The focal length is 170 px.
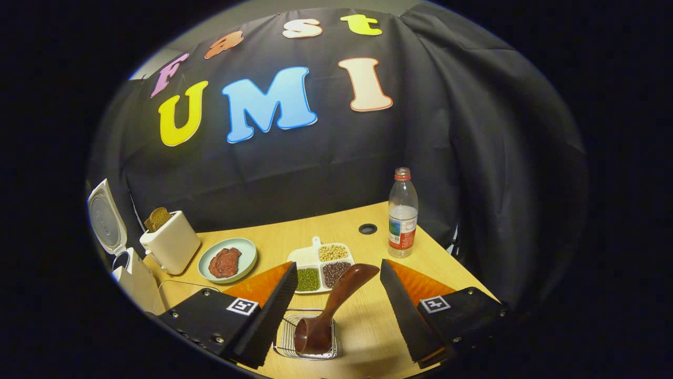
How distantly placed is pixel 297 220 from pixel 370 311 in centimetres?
44.0

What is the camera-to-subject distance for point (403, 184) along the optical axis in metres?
0.29

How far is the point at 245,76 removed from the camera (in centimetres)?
44.2

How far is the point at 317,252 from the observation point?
40.5 centimetres

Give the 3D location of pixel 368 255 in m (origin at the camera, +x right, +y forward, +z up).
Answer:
(0.076, 0.380, -0.172)

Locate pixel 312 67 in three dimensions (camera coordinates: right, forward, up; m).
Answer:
(-0.097, 0.477, 0.548)

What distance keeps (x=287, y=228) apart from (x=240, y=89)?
2.085 ft

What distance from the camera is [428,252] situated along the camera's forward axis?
0.34 metres

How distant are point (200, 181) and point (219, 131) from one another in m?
0.25

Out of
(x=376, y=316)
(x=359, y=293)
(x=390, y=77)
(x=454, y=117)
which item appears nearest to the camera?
(x=376, y=316)

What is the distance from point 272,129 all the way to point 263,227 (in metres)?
0.41

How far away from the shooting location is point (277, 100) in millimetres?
500

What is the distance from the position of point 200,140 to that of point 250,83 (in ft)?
1.06

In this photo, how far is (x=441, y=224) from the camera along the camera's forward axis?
61.2cm

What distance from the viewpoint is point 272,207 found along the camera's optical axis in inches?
24.73

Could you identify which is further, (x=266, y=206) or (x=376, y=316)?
(x=266, y=206)

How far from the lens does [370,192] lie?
66.7cm

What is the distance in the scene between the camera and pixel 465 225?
1.727 feet

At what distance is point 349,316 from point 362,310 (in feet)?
0.08

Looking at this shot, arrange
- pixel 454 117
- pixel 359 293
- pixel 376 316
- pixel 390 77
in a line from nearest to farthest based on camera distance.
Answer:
pixel 376 316 → pixel 359 293 → pixel 454 117 → pixel 390 77

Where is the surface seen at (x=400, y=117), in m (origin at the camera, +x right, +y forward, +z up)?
(0.250, 0.576, 0.337)

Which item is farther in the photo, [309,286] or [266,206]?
[266,206]
